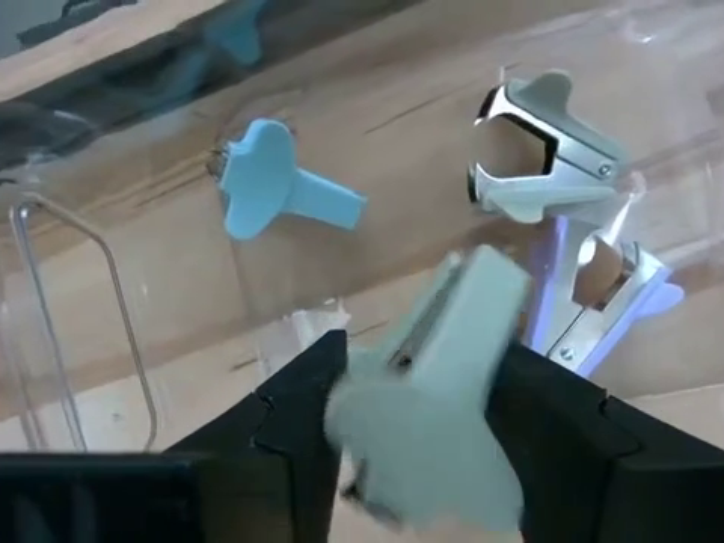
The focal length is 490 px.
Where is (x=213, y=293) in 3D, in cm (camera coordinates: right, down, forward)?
(-6.2, 0.9, 20.4)

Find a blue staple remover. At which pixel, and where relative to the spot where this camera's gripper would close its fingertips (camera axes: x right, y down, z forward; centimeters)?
[276,186], offset (-3.8, -4.7, 4.4)

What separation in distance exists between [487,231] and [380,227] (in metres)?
0.042

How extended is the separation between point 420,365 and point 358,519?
0.156 metres

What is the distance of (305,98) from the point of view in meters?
0.191

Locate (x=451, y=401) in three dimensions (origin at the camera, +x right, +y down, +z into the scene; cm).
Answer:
(1.6, 2.3, 8.4)

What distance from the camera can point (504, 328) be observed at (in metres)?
0.087

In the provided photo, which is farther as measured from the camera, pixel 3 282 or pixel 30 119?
pixel 3 282

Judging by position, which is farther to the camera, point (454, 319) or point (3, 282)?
point (3, 282)

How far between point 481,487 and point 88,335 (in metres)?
0.189

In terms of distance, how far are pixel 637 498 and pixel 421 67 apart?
16.8cm

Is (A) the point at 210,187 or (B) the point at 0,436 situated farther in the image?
(B) the point at 0,436

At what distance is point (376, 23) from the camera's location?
7.29 inches

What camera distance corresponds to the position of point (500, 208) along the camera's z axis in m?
0.177

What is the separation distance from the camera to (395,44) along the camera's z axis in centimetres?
18.6

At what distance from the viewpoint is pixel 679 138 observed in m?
0.181

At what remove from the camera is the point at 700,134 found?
180 millimetres

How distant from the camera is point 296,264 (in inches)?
7.86
